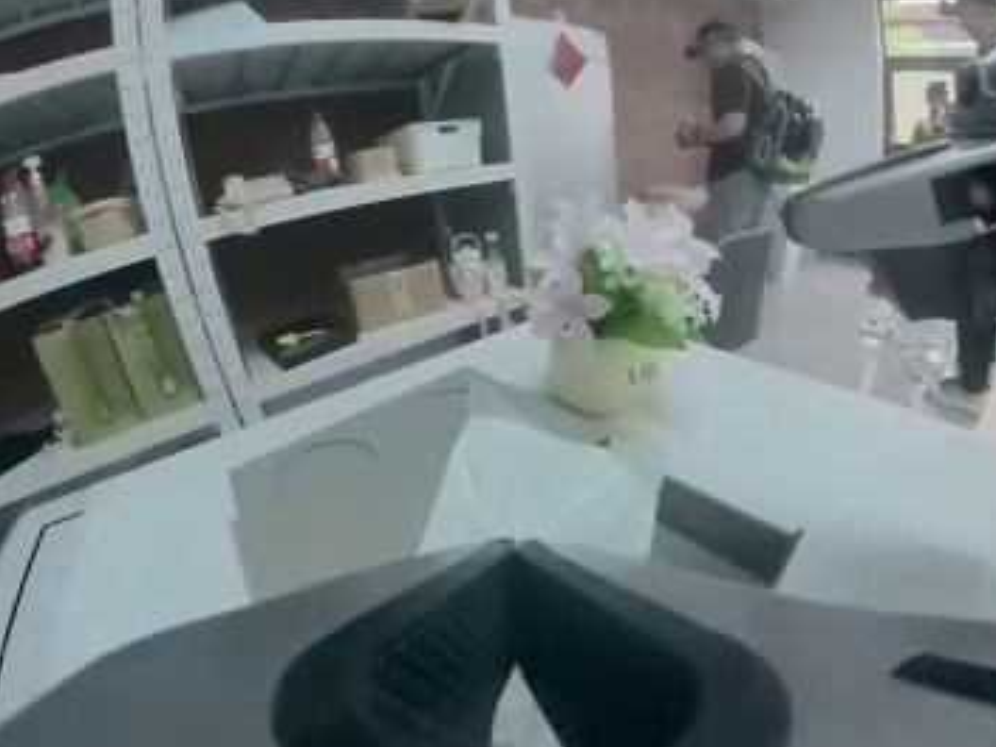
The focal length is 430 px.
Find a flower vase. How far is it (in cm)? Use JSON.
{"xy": [601, 377], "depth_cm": 39.0}
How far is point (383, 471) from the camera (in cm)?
29.1
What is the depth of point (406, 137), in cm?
117.9
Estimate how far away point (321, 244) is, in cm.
160.2
